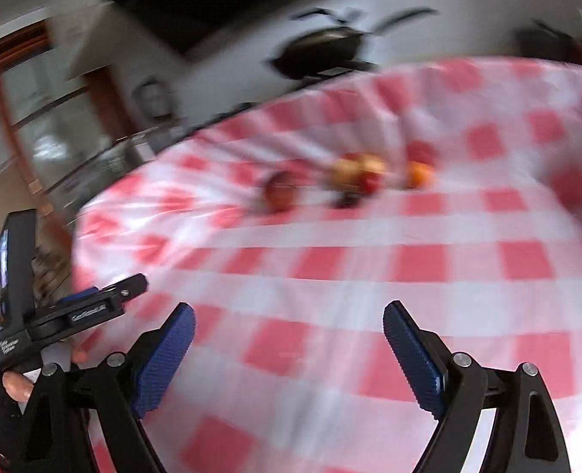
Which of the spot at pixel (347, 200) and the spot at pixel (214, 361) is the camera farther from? spot at pixel (347, 200)
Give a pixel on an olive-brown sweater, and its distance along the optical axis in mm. Not visible
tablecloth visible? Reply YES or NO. YES
